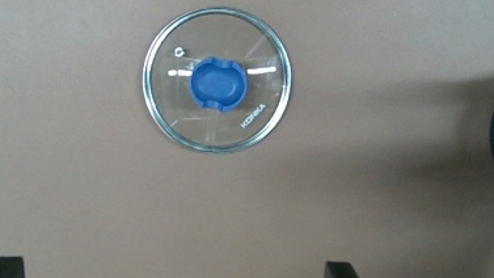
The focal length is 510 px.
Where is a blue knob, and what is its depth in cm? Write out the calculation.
Pixel: (219, 80)
Opposite edges: (190, 77), (246, 90)
Span in pixels = √((246 - 190)² + (90 - 77)²) = 57 px
Physical span ≈ 6.2 cm
Distance = focal length × physical span / span in pixels = 510 × 6.2 / 57 = 55.5 cm
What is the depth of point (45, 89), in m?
0.604
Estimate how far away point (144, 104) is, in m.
0.605
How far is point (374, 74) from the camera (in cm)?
59.9
